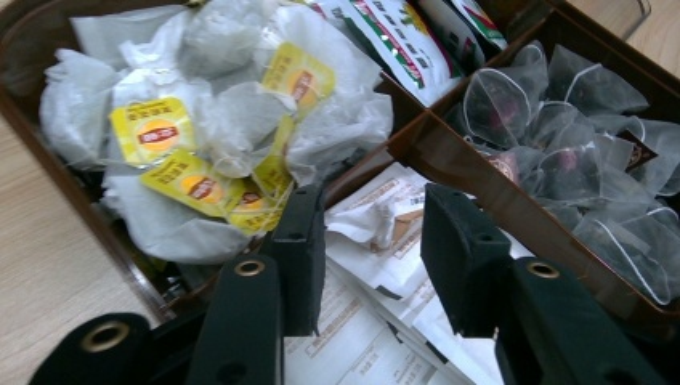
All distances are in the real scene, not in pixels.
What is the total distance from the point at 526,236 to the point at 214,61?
157 millimetres

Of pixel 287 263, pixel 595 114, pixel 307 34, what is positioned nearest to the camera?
pixel 287 263

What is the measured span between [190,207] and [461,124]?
137mm

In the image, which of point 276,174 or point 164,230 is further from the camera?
point 276,174

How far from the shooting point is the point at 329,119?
0.466ft

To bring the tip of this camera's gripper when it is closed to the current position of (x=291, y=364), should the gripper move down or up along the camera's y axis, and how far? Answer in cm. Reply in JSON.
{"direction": "down", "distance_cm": 5.5}

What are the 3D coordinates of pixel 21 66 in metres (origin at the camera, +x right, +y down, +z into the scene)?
(-0.116, -0.046, 0.126)

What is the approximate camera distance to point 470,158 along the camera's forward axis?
0.152 m

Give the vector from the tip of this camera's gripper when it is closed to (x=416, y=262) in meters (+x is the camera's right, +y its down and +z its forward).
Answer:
(0.021, 0.020, 0.026)

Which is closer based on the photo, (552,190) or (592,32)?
(552,190)

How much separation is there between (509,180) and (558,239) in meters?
0.032

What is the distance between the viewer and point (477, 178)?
157mm

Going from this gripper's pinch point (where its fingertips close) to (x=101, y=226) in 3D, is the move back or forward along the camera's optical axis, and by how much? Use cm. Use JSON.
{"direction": "back", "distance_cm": 1.8}

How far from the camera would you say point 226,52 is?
0.148 m

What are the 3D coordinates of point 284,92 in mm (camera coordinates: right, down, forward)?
(-26, -47, 161)

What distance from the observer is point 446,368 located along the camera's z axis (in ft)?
0.405

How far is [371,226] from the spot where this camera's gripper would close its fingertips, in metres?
0.025

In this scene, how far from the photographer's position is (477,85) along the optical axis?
0.535 ft

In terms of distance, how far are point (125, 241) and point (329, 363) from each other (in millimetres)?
82

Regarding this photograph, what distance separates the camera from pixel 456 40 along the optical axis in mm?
200

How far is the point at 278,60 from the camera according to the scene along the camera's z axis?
6.23 inches

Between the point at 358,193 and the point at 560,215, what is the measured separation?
9.7 centimetres

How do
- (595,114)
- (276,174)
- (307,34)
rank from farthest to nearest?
(595,114) → (307,34) → (276,174)

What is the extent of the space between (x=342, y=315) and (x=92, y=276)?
0.343ft

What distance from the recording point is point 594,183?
157 millimetres

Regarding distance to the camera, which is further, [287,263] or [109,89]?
[109,89]

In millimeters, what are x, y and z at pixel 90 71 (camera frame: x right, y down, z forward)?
(-103, -50, 143)
